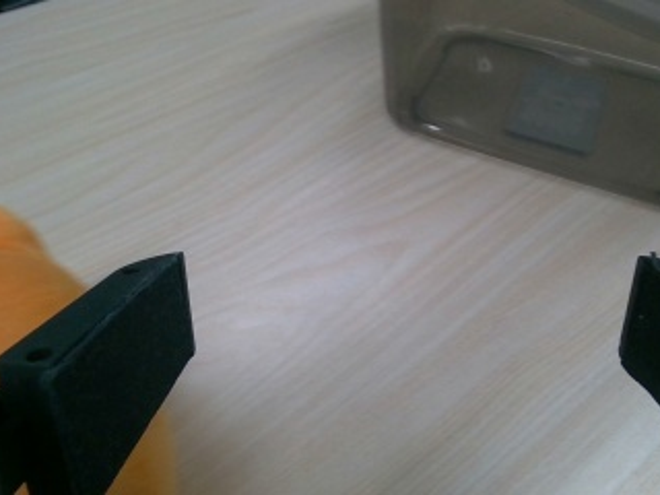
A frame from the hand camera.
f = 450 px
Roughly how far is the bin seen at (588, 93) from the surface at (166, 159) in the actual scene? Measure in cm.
26.8 cm.
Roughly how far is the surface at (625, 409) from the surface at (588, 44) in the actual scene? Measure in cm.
26.1 cm.
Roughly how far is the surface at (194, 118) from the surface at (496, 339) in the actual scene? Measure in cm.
22.0 cm.
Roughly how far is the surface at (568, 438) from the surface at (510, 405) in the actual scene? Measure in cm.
2.4 cm.
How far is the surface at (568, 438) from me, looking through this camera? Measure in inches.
6.6 in.
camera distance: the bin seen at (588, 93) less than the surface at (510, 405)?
No.
